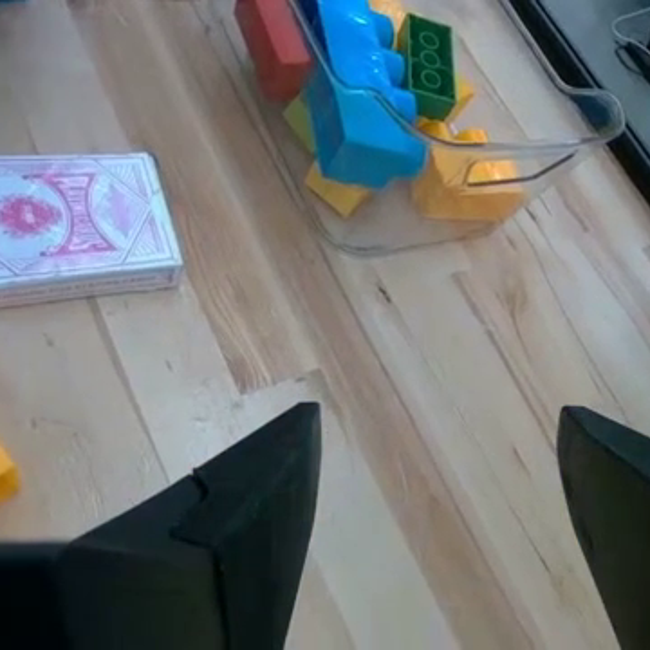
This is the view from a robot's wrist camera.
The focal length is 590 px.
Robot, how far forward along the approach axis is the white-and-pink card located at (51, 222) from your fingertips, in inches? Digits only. 6.2
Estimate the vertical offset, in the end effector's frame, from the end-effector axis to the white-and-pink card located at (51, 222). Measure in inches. 0.3 up
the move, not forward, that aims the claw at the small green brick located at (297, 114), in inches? 2.6 left, 2.0 up
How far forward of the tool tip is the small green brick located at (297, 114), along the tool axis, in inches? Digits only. 10.8
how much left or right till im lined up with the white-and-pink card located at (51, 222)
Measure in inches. 6.2 left
